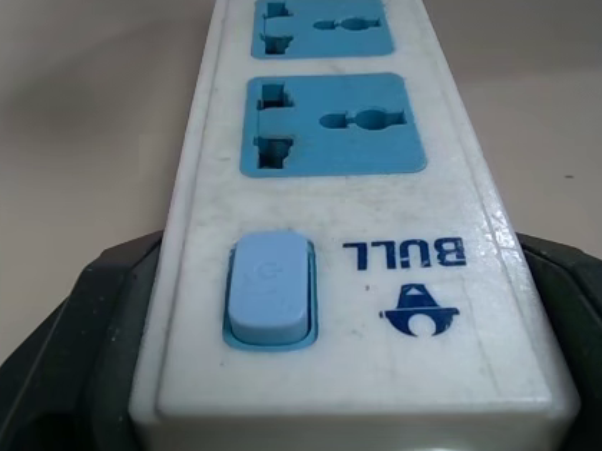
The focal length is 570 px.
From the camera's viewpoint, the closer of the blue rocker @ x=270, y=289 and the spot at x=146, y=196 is the blue rocker @ x=270, y=289.
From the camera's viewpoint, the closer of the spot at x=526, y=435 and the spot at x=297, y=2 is the spot at x=526, y=435.
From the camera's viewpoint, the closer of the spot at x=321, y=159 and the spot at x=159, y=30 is the spot at x=321, y=159.
